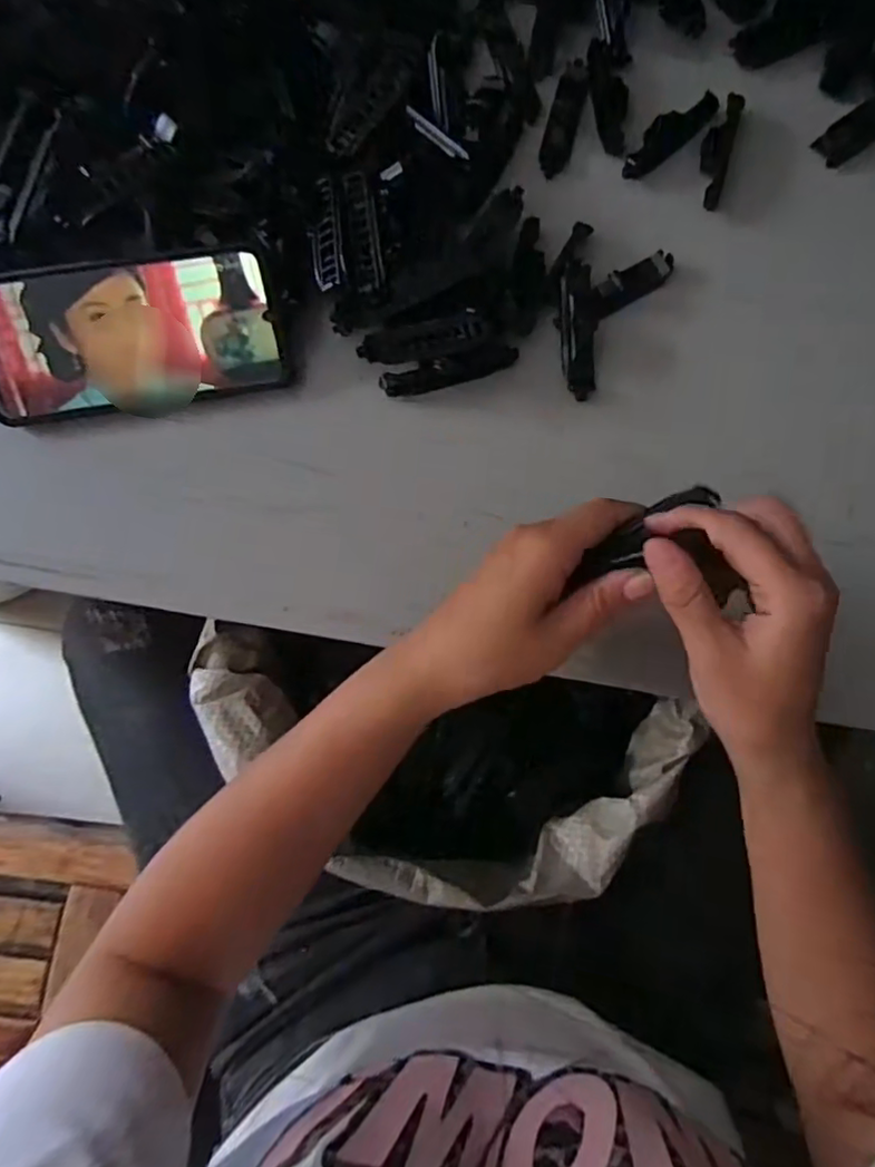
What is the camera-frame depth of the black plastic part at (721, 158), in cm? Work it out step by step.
Opposite edges: (735, 93), (705, 209)
True size across the line of sight ≈ 7.7 cm
Size in the image = √((735 − 705)² + (209 − 93)²) = 120 px
Focal length ≈ 670 px
Depth = focal length × true size / size in the image = 670 × 7.7 / 120 = 43.0 cm
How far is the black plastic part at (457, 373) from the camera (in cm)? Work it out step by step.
Opposite edges: (381, 389), (519, 352)
True size across the line of sight ≈ 8.4 cm
Size in the image = √((519 − 381)² + (389 − 352)²) = 143 px
Depth = focal length × true size / size in the image = 670 × 8.4 / 143 = 39.4 cm
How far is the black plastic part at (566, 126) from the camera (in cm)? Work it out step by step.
Opposite edges: (580, 59), (546, 180)
True size across the line of sight ≈ 8.2 cm
Size in the image = √((580 − 546)² + (180 − 59)²) = 126 px
Depth = focal length × true size / size in the image = 670 × 8.2 / 126 = 43.6 cm
